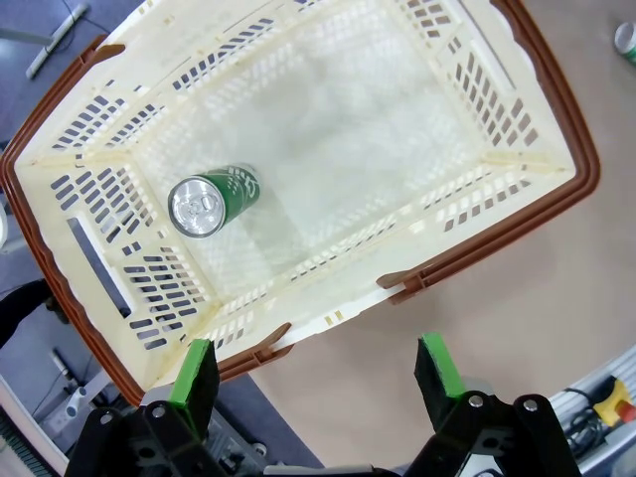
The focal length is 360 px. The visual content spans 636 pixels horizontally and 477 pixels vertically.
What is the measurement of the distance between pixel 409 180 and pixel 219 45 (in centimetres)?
24.1

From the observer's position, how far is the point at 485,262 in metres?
0.393

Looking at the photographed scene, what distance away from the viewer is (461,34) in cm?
22.8

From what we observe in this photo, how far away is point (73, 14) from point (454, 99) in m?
1.773

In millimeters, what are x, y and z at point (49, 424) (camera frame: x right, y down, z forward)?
(-1732, 1162, 1661)

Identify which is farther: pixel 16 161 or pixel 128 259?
pixel 128 259

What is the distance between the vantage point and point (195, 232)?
28.6 centimetres

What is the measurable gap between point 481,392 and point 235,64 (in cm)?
39.1

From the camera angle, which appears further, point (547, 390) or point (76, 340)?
point (76, 340)

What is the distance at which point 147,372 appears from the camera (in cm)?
27.6

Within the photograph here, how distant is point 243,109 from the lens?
1.251 feet

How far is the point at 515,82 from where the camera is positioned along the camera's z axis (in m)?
0.197

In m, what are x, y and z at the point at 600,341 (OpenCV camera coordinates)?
(0.415, 0.139, 0.395)

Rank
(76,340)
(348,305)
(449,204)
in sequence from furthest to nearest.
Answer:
(76,340), (449,204), (348,305)

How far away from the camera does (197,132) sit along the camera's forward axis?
1.292 feet

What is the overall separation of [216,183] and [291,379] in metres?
0.304

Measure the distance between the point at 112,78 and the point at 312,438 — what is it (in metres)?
0.526

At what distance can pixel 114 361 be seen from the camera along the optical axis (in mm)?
252

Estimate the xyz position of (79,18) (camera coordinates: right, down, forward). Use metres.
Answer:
(-1.121, -1.079, 1.193)

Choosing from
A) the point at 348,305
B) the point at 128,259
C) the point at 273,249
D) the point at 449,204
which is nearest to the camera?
the point at 348,305

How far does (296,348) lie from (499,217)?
32.9 centimetres

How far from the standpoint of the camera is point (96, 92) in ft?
0.776

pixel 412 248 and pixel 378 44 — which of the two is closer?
pixel 412 248
